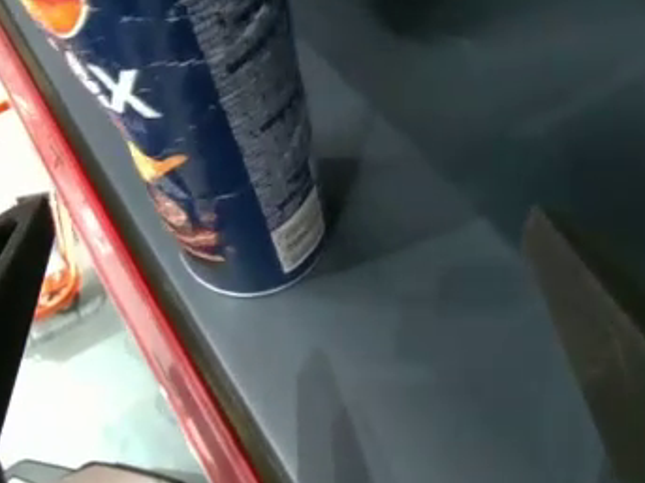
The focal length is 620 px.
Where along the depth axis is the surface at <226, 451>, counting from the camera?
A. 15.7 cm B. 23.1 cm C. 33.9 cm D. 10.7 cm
B.
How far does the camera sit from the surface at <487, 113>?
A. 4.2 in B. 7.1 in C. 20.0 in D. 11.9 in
D.
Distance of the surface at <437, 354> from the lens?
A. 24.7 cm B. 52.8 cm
A.
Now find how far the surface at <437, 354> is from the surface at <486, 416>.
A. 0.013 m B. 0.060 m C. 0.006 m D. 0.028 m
D.
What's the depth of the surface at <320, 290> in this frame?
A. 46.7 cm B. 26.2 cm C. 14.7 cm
B.
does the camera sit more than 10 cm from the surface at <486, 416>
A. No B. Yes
B.
